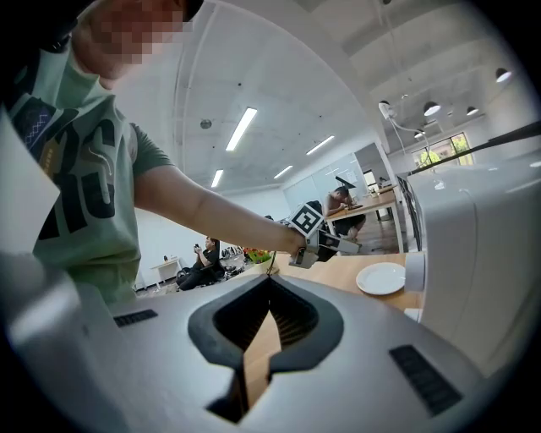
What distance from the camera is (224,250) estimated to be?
5073 millimetres

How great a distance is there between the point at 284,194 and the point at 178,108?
6014 millimetres

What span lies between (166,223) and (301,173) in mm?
6217

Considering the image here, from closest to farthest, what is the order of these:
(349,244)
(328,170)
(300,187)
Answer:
(349,244)
(328,170)
(300,187)

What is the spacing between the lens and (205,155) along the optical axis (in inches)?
143.08

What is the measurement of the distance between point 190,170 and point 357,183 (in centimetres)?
617.1

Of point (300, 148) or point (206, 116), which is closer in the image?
point (206, 116)

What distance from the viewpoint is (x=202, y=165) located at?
161.38 inches

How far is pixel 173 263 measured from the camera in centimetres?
388.8

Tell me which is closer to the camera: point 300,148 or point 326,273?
point 326,273

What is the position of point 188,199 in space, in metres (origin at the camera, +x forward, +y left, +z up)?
(0.255, 0.181, 0.033)

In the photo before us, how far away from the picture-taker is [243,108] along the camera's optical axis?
2.457 m

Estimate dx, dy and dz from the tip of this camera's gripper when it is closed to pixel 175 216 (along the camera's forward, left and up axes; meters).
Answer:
(0.148, 0.213, 0.046)

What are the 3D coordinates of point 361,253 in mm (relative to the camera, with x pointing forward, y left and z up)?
(1773, -1478, -640)

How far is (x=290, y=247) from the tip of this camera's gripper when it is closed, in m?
0.219

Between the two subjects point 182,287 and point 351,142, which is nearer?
point 182,287

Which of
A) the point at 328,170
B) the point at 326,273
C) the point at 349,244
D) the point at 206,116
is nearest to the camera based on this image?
the point at 349,244

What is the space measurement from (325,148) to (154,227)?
7.582m

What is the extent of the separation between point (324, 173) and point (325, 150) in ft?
3.339

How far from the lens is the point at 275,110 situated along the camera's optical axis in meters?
2.839

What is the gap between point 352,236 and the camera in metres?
1.691

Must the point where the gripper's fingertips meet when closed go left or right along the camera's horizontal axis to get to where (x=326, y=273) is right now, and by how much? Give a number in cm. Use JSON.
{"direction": "right", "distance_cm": 23.1}

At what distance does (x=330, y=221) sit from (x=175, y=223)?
17.316 feet

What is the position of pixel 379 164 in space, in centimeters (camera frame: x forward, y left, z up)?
(427.7, -464.2, 211.9)

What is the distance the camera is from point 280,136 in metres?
4.144

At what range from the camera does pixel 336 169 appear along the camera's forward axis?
4665 millimetres

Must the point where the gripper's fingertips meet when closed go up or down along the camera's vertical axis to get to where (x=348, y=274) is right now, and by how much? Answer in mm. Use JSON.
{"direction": "down", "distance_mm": 163}
